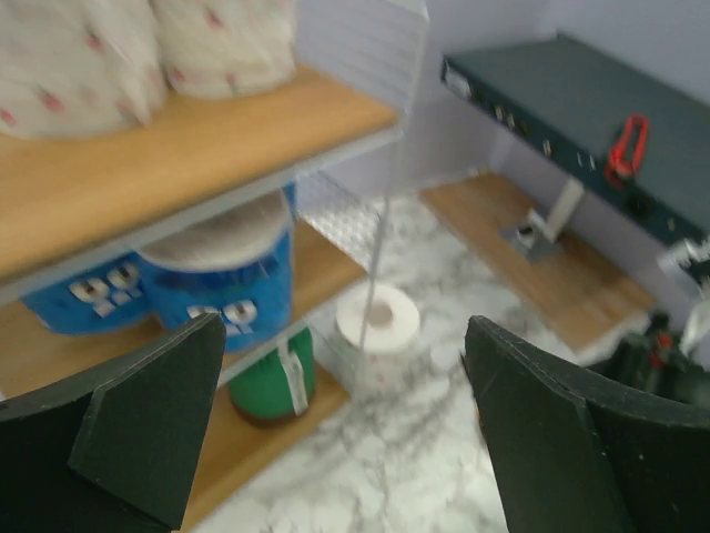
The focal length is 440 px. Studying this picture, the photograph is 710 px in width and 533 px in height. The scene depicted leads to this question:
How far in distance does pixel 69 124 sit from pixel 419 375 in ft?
1.727

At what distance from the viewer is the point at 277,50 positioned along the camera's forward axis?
299 mm

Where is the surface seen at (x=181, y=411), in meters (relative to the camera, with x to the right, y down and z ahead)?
(-0.046, 0.037, 0.113)

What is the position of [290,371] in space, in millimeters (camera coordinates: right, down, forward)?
(-75, 110, 480)

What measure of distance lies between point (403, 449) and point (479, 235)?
0.457m

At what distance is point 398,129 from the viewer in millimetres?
308

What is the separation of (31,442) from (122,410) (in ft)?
0.078

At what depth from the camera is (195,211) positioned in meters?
0.225

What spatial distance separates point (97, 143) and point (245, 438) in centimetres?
40.5

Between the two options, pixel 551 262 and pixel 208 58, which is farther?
pixel 551 262

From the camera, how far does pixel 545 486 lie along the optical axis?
0.084 m

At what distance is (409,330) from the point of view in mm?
549

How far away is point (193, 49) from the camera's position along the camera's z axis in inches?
10.83

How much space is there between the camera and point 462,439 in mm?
580

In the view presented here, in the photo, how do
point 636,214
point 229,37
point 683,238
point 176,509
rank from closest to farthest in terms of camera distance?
point 176,509 → point 229,37 → point 683,238 → point 636,214

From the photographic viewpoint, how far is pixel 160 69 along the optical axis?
0.275 m

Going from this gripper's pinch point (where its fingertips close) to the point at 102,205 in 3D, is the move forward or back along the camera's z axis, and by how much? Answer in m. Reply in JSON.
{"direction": "forward", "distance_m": 0.058}

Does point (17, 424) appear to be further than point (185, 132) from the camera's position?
No

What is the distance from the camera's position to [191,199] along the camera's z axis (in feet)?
0.718

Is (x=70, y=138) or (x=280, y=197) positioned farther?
(x=280, y=197)

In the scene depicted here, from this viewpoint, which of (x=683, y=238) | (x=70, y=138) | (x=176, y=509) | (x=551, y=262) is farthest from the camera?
(x=551, y=262)

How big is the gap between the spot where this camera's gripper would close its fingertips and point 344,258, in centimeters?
28.1

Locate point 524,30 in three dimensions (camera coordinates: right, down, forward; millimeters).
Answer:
(315, -457, 816)

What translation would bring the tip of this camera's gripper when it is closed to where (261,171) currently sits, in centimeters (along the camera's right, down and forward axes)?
(-4.8, -7.5, 9.3)

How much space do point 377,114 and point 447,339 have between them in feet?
1.515

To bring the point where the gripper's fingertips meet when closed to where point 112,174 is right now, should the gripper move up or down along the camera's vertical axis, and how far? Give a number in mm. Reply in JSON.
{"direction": "up", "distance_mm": 69}

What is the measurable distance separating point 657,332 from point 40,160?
1.271 feet
